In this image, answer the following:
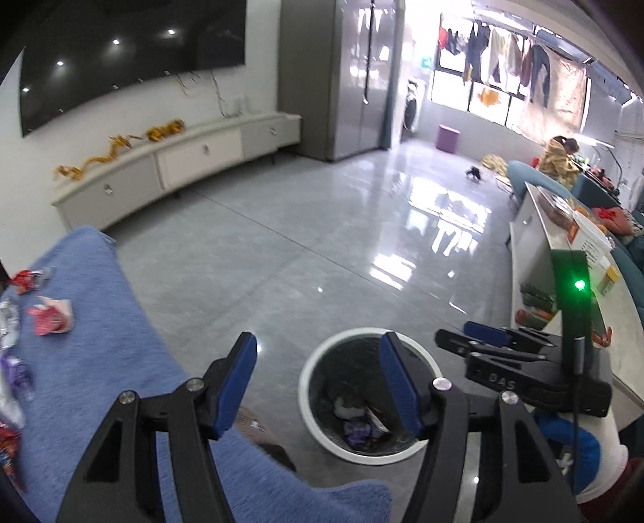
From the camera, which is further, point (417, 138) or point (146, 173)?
point (417, 138)

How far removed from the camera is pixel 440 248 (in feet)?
3.584

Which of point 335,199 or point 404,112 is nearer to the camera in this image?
point 335,199

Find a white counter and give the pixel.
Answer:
(621, 320)

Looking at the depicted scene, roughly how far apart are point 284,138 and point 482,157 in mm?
2978

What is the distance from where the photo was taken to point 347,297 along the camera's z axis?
84.2 centimetres

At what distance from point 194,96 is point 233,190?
0.758 m

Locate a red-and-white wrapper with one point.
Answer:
(50, 318)

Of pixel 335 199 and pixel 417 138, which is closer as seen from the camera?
pixel 335 199

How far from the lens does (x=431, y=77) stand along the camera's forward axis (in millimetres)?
2542

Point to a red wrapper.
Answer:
[26,278]

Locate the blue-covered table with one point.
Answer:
(93, 350)

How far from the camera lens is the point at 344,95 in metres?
1.497

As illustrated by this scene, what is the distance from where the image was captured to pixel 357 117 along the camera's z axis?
176.5cm

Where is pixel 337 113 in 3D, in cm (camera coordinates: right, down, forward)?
(13.9, -115.6, 155.1)

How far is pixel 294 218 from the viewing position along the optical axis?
120.3 centimetres

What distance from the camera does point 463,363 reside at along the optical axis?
65.0 centimetres

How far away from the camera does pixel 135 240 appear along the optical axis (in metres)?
1.026

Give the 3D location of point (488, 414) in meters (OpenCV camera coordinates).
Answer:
(0.061, 0.051, 0.062)

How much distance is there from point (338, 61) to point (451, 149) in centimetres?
233.5

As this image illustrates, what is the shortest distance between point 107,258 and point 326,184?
1452 mm
